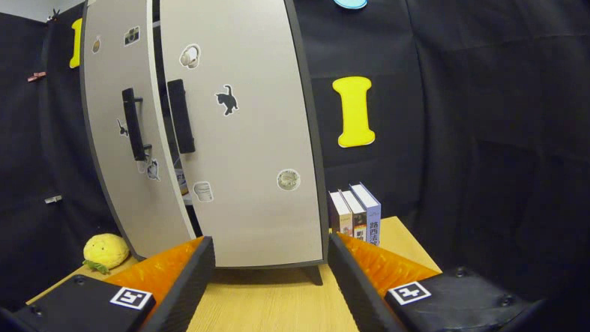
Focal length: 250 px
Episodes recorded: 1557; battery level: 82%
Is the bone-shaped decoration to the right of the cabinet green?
No, the bone-shaped decoration is yellow.
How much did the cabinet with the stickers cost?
I can't tell from the photo how much the cabinet cost.
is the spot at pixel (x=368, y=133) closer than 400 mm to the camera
No
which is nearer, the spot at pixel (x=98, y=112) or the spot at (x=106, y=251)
spot at pixel (x=98, y=112)
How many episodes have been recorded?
1557 episodes have been recorded.
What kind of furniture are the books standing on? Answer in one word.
Table
